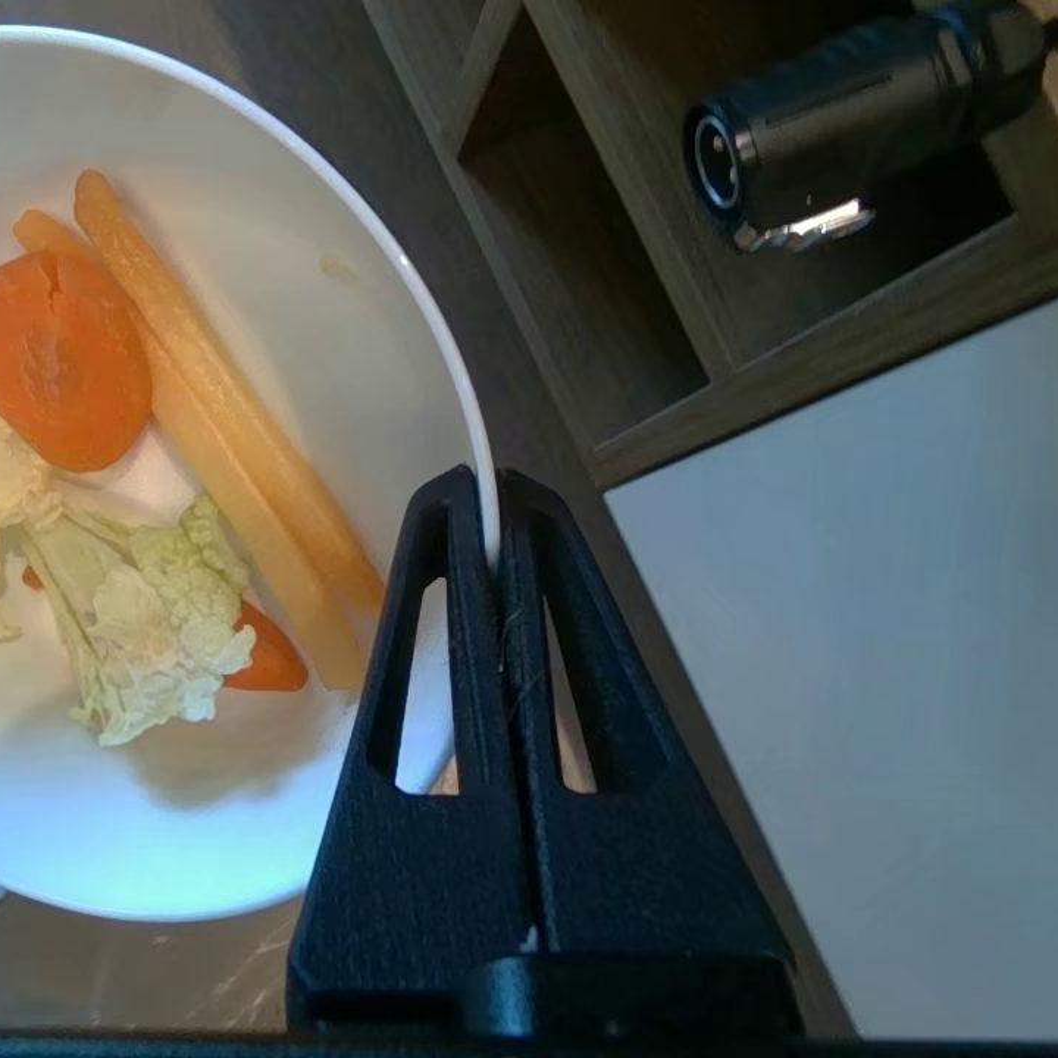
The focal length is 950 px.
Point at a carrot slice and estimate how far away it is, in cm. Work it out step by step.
Pixel: (50, 310)
Opposite edges: (31, 254), (96, 469)
Size in pixels = √((96 − 31)² + (469 − 254)²) = 225 px
True size ≈ 3.6 cm
Depth = focal length × true size / size in pixels = 950 × 3.6 / 225 = 15.2 cm
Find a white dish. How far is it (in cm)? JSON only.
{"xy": [162, 828], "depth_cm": 15.4}
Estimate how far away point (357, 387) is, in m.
0.15
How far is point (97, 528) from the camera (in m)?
0.16
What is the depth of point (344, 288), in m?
0.14
